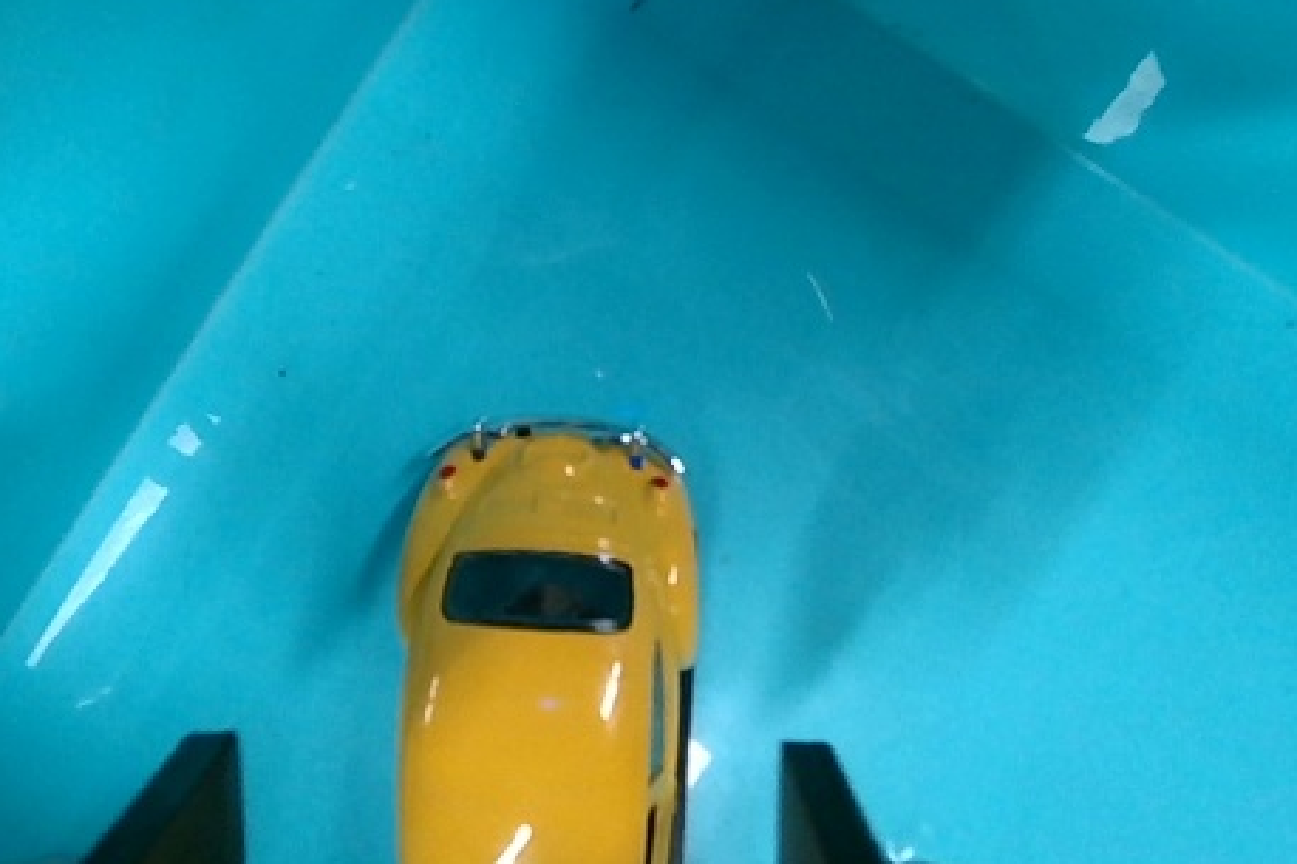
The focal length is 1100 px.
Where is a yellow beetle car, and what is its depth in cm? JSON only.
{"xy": [547, 573], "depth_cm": 15.6}
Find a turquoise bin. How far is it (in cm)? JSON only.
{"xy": [938, 109], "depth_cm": 17.6}
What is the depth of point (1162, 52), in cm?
14.2
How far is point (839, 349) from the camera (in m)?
0.181
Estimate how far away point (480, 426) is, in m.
0.185
